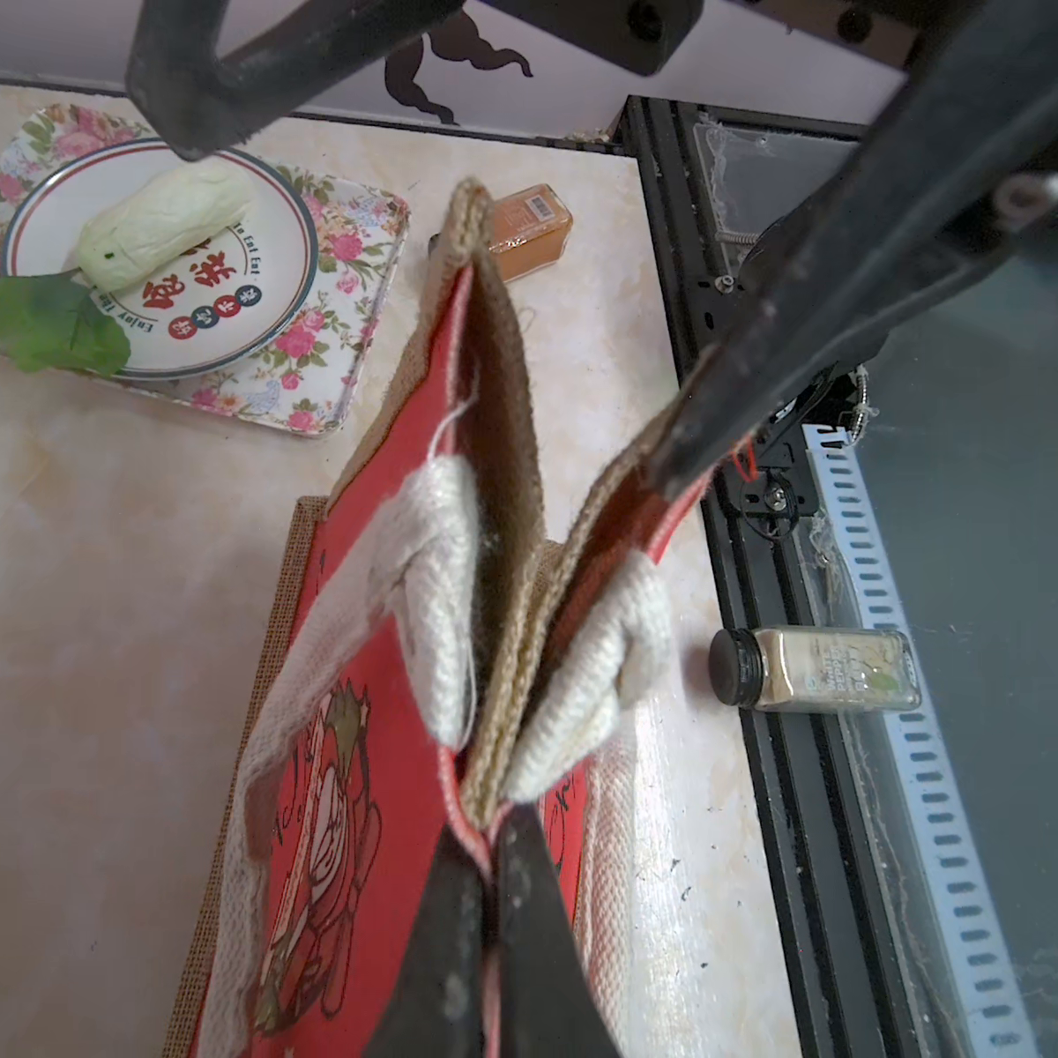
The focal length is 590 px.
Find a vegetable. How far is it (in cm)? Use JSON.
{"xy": [194, 200], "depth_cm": 39.6}
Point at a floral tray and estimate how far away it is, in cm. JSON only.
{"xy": [288, 387], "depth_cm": 40.3}
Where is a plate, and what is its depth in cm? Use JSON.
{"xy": [218, 302], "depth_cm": 41.3}
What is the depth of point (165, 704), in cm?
32.5
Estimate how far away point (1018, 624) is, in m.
0.420
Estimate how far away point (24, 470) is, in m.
0.363
